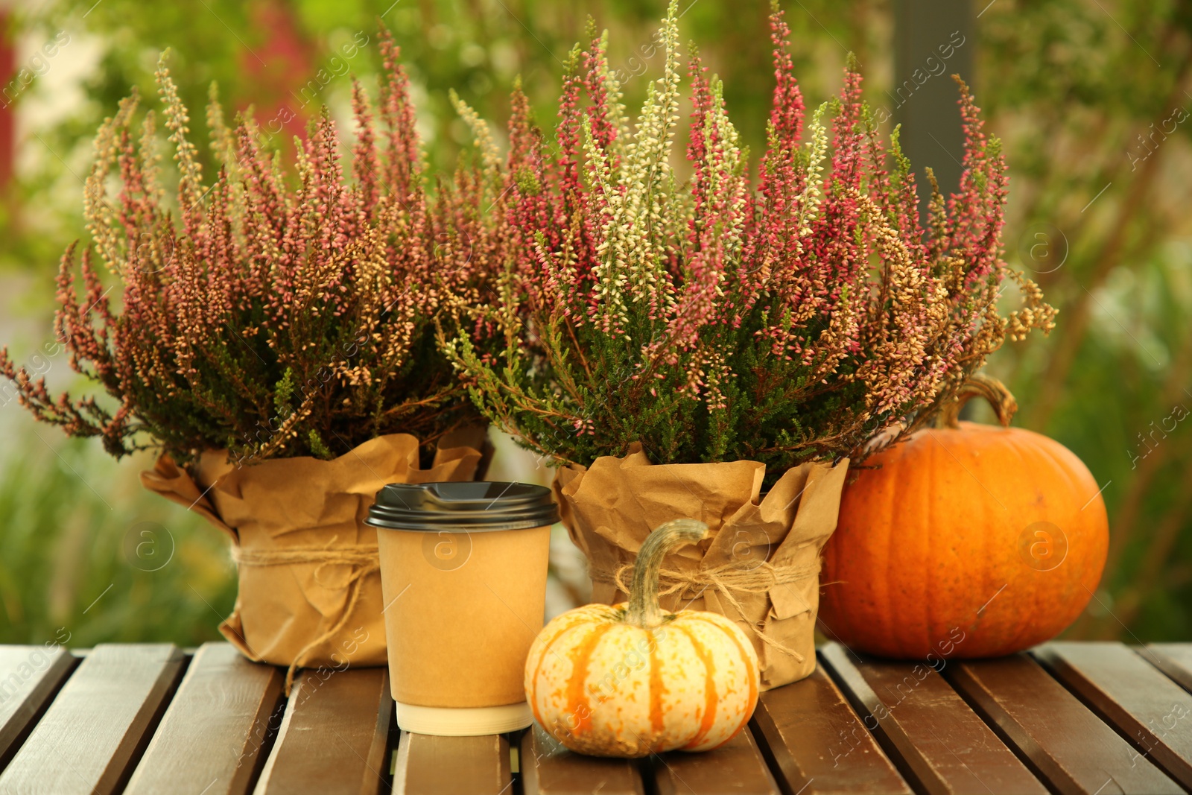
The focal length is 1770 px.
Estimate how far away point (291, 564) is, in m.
0.920
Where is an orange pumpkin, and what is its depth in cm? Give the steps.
Pixel: (965, 540)
Opposite edges: (819, 614), (1091, 478)
Apparent span = sqrt((1091 - 819)^2 + (614 - 478)^2) = 304 px
Real span: about 16.1 cm
Distance = focal length * real span / apparent span = 1770 * 16.1 / 304 = 93.7 cm
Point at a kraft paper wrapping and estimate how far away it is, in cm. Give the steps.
Pixel: (305, 544)
Opposite edges: (220, 625), (474, 434)
Apparent span = sqrt((474 - 220)^2 + (625 - 434)^2) = 318 px
Real span: about 16.5 cm
Distance = focal length * real span / apparent span = 1770 * 16.5 / 318 = 91.8 cm
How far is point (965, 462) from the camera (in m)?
0.945
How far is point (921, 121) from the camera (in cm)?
107.1
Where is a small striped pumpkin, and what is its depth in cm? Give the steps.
Pixel: (643, 670)
Opposite edges: (526, 699), (750, 644)
Apparent span = sqrt((750 - 526)^2 + (699 - 644)^2) = 231 px
Real span: about 10.3 cm
Distance = focal length * real span / apparent span = 1770 * 10.3 / 231 = 78.9 cm
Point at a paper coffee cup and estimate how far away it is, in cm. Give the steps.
Pixel: (462, 600)
Opposite edges: (457, 733), (466, 483)
Apparent span = sqrt((466 - 457)^2 + (733 - 483)^2) = 250 px
Real span: about 11.8 cm
Distance = focal length * real span / apparent span = 1770 * 11.8 / 250 = 83.5 cm
